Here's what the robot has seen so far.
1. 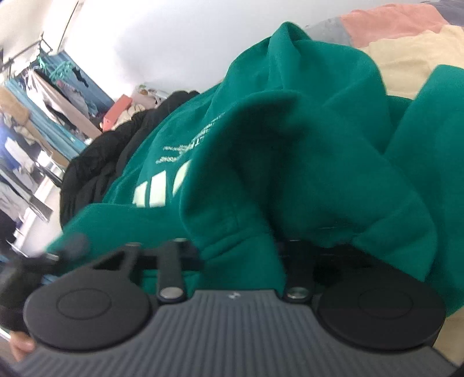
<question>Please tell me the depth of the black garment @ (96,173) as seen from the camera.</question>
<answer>2.1 feet.</answer>
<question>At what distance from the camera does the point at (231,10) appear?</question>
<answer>3.7 feet.</answer>
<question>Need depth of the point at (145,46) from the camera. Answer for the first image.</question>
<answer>4.8 feet.</answer>
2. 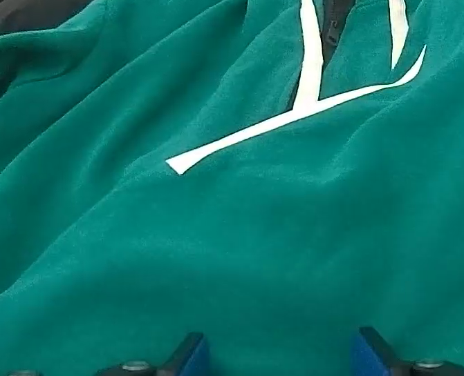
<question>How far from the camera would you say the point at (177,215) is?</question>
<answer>0.7 feet.</answer>
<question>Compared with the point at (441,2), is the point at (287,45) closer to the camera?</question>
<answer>No.</answer>
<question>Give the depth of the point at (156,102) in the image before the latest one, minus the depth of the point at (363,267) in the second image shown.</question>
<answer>5.2 feet.</answer>
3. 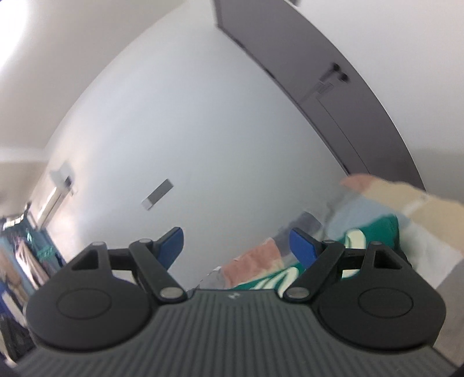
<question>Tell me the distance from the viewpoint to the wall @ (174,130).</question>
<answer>5.8 feet.</answer>
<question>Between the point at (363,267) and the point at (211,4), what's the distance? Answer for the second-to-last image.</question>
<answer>1.1 feet.</answer>
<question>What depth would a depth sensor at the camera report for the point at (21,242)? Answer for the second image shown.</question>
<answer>0.9 feet.</answer>
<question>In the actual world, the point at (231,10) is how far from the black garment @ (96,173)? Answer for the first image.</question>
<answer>4.3 feet.</answer>
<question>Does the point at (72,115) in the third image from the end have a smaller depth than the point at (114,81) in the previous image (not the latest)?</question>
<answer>No.</answer>
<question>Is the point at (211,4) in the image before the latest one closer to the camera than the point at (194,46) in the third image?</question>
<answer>Yes.</answer>
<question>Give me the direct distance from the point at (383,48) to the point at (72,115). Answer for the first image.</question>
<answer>6.0 feet.</answer>
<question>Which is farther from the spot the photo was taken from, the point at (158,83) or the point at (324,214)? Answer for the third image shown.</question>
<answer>The point at (158,83).</answer>
